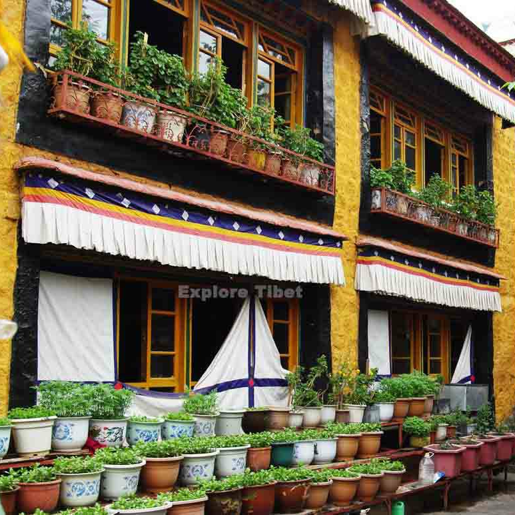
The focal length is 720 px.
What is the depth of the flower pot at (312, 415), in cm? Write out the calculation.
Opposite edges: (311, 406), (311, 427)
Real span ~ 28.0 cm
Span in the image = 427 - 406 = 21 px
Distance from the camera = focal length * real span / span in the image = 720 * 28.0 / 21 = 960.0 cm
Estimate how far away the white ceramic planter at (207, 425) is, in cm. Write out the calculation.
Opposite edges: (194, 425), (215, 425)
Real span ~ 23.7 cm
Span in the image = 215 - 194 = 21 px
Distance from the camera = focal length * real span / span in the image = 720 * 23.7 / 21 = 812.6 cm
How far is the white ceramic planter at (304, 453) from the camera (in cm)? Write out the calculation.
Opposite edges: (304, 440), (304, 465)
Real span ~ 29.7 cm
Span in the image = 465 - 440 = 25 px
Distance from the camera = focal length * real span / span in the image = 720 * 29.7 / 25 = 855.4 cm
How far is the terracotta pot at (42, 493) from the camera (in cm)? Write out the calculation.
Opposite edges: (17, 496), (59, 496)
Real span ~ 31.9 cm
Span in the image = 59 - 17 = 42 px
Distance from the camera = focal length * real span / span in the image = 720 * 31.9 / 42 = 546.9 cm
